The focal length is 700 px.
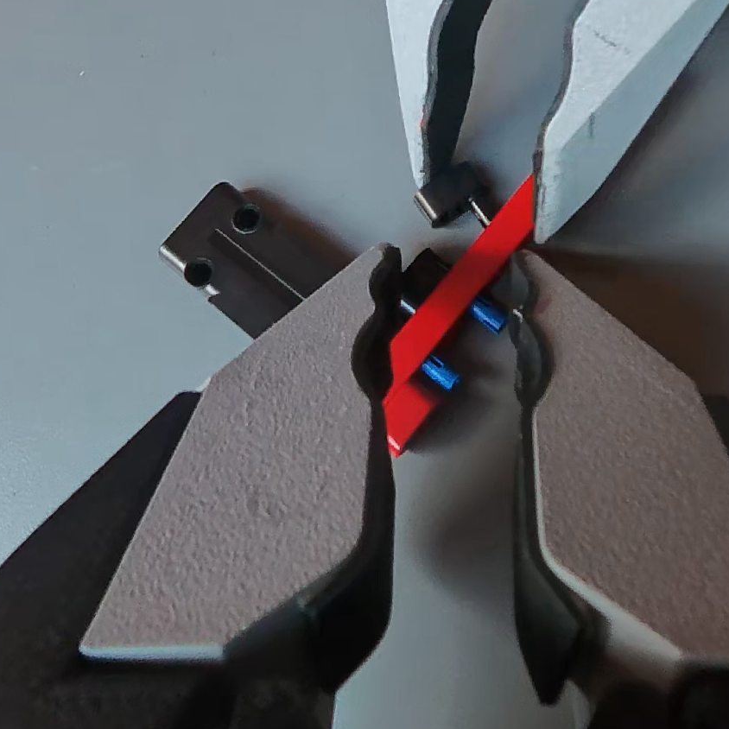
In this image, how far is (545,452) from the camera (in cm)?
8.4

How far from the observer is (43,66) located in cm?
19.1

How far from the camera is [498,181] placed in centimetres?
15.5

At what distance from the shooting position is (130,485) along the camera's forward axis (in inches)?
3.40

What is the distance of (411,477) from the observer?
0.15 m

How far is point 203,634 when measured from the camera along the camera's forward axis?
0.228ft

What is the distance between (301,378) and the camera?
99 millimetres

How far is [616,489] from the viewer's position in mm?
78

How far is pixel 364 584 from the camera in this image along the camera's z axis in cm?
7.4
